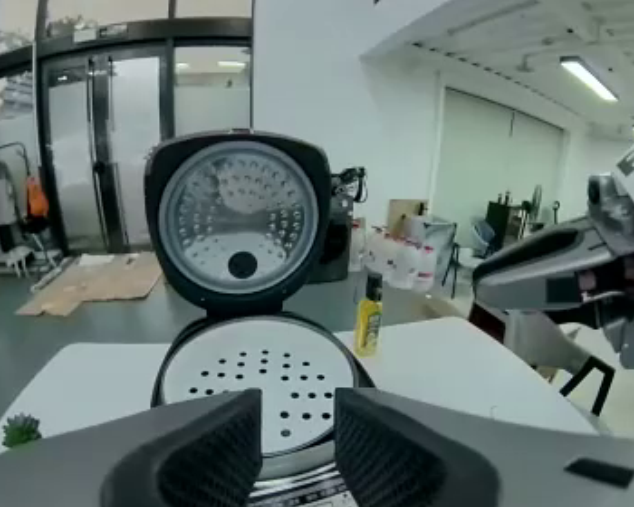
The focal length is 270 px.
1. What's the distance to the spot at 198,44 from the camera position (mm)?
2442
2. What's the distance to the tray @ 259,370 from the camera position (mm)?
363
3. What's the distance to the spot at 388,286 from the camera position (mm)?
2751
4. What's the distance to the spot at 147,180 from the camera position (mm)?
299
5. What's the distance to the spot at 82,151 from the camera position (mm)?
2376
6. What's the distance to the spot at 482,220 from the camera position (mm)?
4045
